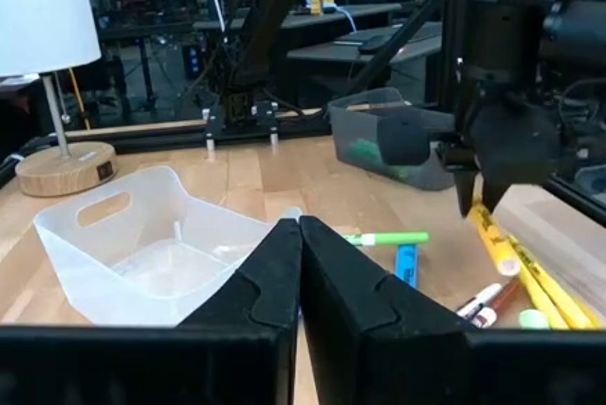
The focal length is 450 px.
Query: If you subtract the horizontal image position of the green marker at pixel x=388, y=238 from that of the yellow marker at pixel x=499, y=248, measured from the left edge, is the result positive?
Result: yes
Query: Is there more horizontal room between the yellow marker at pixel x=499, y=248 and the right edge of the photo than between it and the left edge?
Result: no
